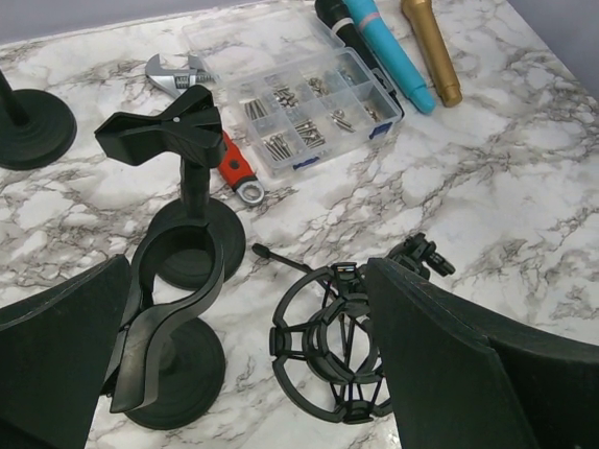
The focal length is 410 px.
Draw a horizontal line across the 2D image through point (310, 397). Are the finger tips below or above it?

Above.

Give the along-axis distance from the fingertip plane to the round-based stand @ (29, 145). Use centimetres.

Approximately 27.9 centimetres.

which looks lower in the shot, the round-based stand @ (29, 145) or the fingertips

The fingertips.

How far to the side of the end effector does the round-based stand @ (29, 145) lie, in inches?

Left: 10.4 inches.

